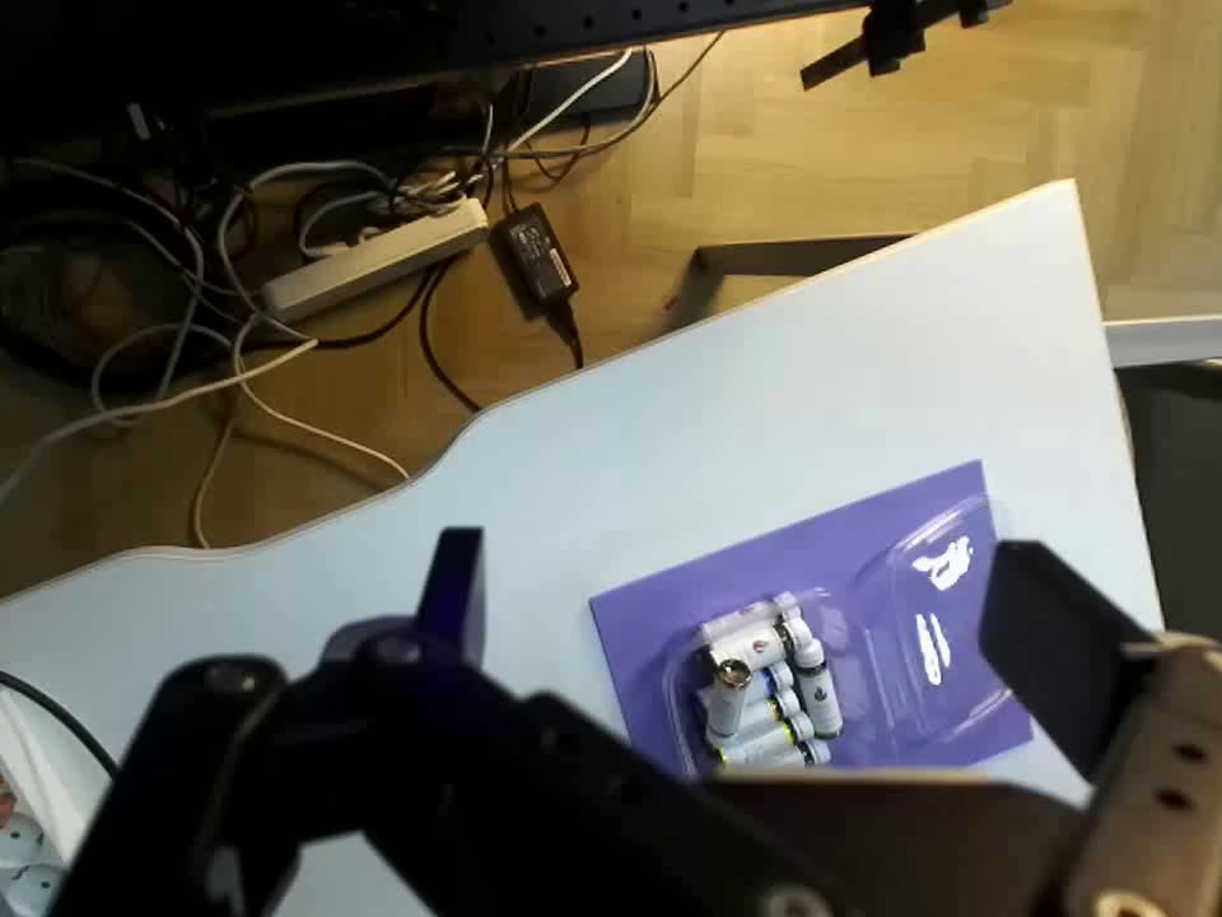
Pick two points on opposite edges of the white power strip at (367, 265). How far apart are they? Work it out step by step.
True size ≈ 30.6 cm
Endpoints: (269, 307), (485, 215)
Apparent size = √((485 - 269)² + (307 - 215)²) = 235 px
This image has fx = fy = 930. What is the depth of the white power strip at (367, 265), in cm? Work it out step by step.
Depth = focal length · true size / apparent size = 930 · 30.6 / 235 = 121.1 cm
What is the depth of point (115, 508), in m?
1.30
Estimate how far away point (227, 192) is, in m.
1.20
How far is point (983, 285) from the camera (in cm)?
70.2
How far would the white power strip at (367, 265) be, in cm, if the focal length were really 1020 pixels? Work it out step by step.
Depth = focal length · true size / apparent size = 1020 · 30.6 / 235 = 132.8 cm
